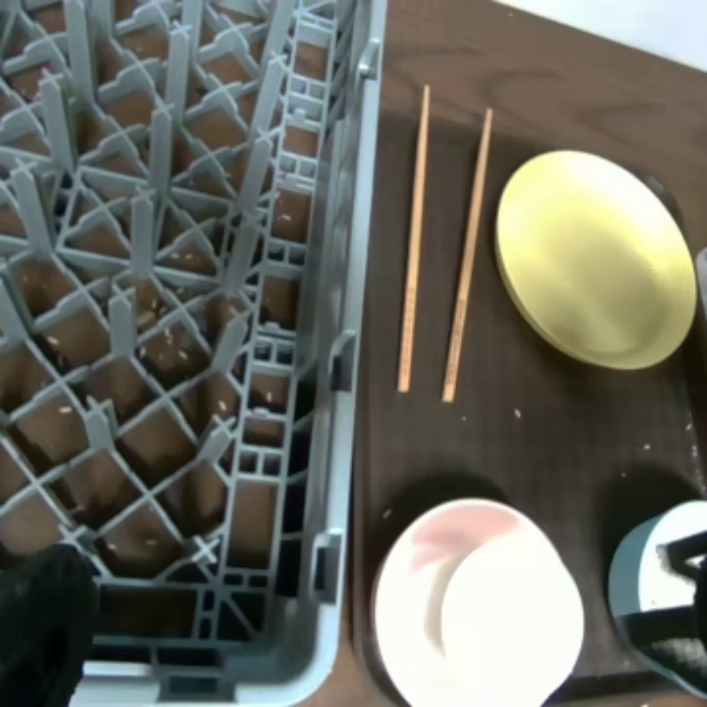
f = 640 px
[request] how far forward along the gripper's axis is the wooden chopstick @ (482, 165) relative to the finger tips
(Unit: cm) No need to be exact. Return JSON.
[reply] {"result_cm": 44}
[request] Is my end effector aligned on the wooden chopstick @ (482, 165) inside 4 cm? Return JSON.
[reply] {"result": false}
